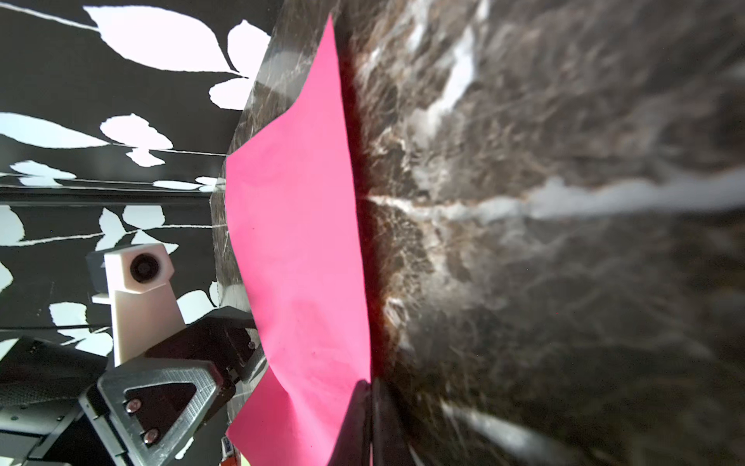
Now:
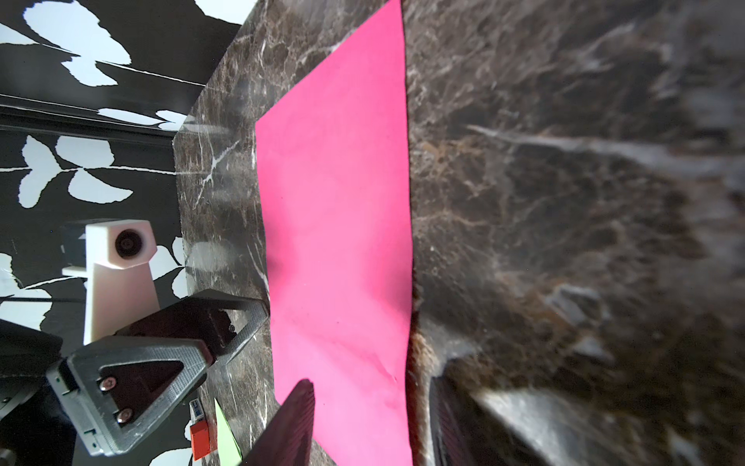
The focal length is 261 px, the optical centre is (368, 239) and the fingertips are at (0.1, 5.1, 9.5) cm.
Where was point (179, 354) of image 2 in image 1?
[190, 377]
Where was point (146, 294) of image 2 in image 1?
[170, 317]
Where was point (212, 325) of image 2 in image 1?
[230, 344]
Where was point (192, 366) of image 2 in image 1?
[204, 388]
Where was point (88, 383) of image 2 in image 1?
[116, 406]
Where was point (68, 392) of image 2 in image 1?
[97, 417]
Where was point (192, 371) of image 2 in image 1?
[204, 394]
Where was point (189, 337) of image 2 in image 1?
[203, 358]
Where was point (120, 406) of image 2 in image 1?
[146, 427]
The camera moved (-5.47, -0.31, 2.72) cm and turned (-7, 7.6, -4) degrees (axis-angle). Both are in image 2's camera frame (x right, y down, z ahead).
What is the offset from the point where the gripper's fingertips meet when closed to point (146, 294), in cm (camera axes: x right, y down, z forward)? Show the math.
In image 1: (170, 317)
Lens distortion: small
With the camera's turn undone = (170, 317) rotated by (7, -7.6, 4) degrees = (111, 274)
Disparity in x = 111 - 146 = -35 px
Pixels from centre = 111 - 368 = -257 px
Depth = (focal length * move right - pixels from centre * move ahead) / disparity = (261 * (-5.47) - (-257) * 2.72) / (-35) = (-1427.67 - (-699.04)) / (-35) = -728.63 / (-35) = 20.8 cm
Right of the camera ≈ -17.7 cm
Down from the camera ≈ 4.1 cm
From the fingertips = (right, down, depth) - fingertips = (-17.7, 4.1, 20.8) - (0.1, 5.1, 9.5) = (-17.8, -1.0, 11.3) cm
Between the fingers? no
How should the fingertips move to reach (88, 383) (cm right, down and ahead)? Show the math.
In image 1: (116, 406)
Lens distortion: small
With the camera's turn undone = (116, 406) rotated by (7, -7.6, 4) degrees = (49, 365)
Disparity in x = 49 - 88 = -39 px
Pixels from centre = 49 - 368 = -319 px
Depth = (focal length * move right - pixels from centre * move ahead) / disparity = (261 * (-5.47) - (-319) * 2.72) / (-39) = (-1427.67 - (-867.68)) / (-39) = -559.99 / (-39) = 14.4 cm
Right of the camera ≈ -15.5 cm
Down from the camera ≈ 7.4 cm
From the fingertips = (right, down, depth) - fingertips = (-15.5, 7.4, 14.4) - (0.1, 5.1, 9.5) = (-15.6, 2.3, 4.9) cm
Between the fingers? no
